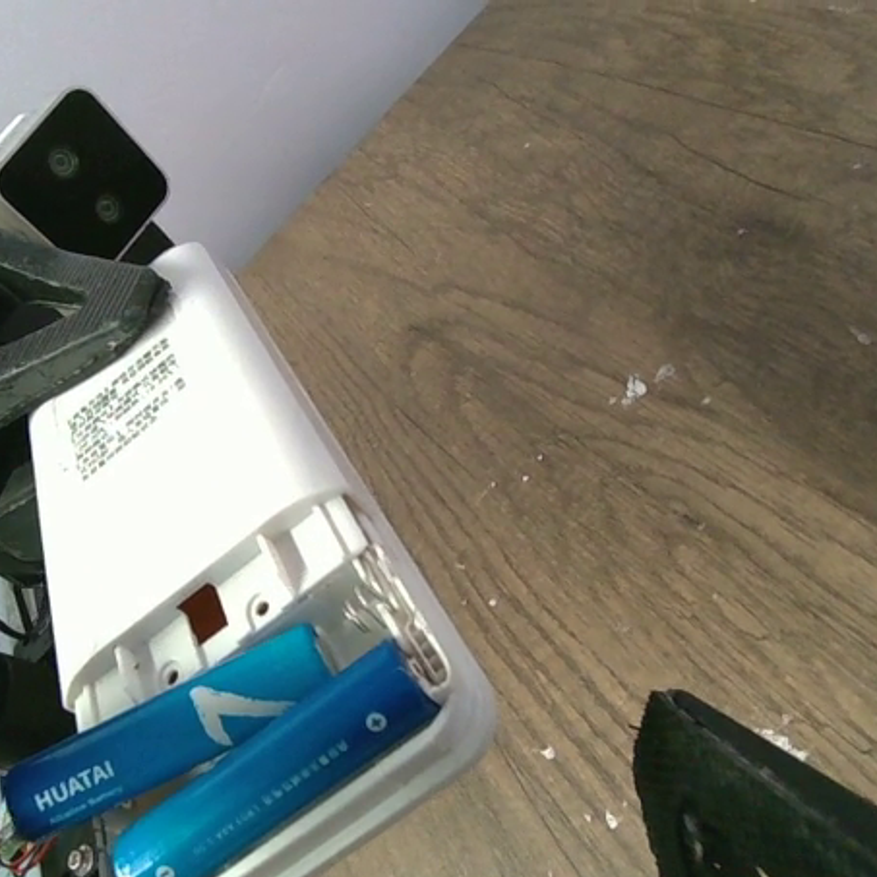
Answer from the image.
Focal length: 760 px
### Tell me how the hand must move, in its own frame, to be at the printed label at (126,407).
Left by 0.039 meters, up by 0.023 meters, forward by 0.057 meters

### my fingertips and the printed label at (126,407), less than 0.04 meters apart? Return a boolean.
False

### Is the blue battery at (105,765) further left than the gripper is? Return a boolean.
True

